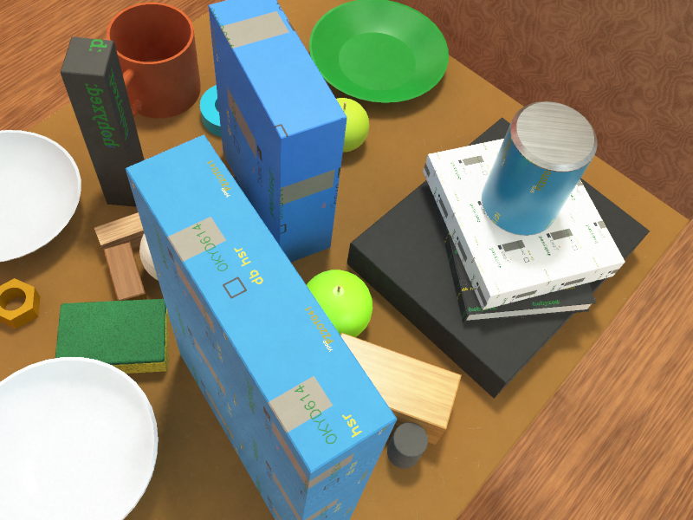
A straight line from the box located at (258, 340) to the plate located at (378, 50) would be 60.8 cm long.
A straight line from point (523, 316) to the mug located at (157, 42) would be 51.9 cm long.
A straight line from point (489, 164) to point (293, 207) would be 20.5 cm long.
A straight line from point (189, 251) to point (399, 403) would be 29.5 cm long.
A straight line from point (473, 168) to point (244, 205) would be 34.9 cm long.
